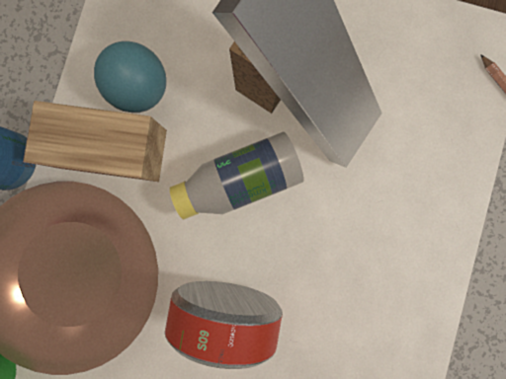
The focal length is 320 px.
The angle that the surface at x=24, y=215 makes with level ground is 13 deg.
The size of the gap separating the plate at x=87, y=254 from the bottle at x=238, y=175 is 1.3 in.
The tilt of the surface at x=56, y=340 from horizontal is 24 deg.
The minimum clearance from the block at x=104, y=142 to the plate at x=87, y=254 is 0.4 in.
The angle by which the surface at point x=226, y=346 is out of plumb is 82 deg.
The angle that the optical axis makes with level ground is 87 deg.
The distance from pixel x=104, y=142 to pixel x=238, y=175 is 4.2 in.
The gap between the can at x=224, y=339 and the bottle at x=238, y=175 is 2.0 in.
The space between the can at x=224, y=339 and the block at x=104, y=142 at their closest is 3.5 in.
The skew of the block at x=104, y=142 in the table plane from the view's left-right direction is 8 deg.
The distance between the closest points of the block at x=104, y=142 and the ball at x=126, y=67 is 0.2 in.
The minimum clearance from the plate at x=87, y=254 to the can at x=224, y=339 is 1.0 in.
